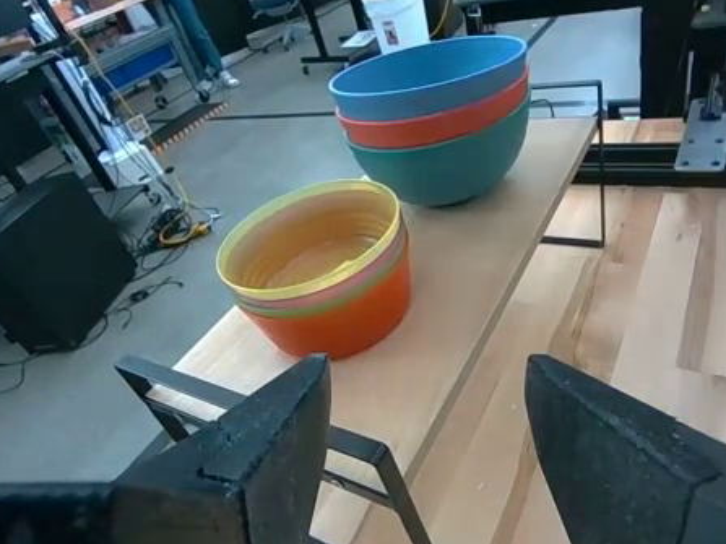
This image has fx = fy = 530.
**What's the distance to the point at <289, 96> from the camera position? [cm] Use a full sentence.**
The point at <289, 96> lies at roughly 446.6 centimeters from the camera.

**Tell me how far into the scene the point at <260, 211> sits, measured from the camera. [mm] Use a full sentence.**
Along the camera's viewing axis, the point at <260, 211> is 371 millimeters out.

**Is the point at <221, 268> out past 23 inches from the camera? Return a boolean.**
False

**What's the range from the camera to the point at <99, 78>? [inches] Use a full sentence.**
Measured from the camera, the point at <99, 78> is 137.1 inches away.

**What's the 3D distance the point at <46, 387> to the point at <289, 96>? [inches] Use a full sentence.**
Going straight from the point at <46, 387> to the point at <289, 96> covers 121.2 inches.

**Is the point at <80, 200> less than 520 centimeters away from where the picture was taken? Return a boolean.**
True

